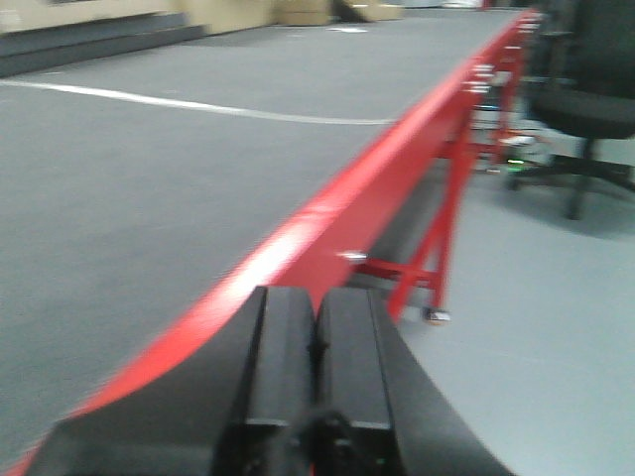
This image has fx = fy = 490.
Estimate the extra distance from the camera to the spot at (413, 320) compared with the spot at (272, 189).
It's 41.1 inches farther away.
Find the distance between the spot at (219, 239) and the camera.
The camera is 16.5 inches from the spot at (219, 239).
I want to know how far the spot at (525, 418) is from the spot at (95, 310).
Roughly 47.0 inches in a straight line.
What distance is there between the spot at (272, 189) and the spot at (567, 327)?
Best guess: 53.7 inches.
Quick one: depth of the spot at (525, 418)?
About 47.7 inches from the camera.
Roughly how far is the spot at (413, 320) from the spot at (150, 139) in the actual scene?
About 44.3 inches, straight-line.
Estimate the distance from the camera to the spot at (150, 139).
It's 26.6 inches away.
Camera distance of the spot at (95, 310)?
The camera is 13.1 inches from the spot at (95, 310).
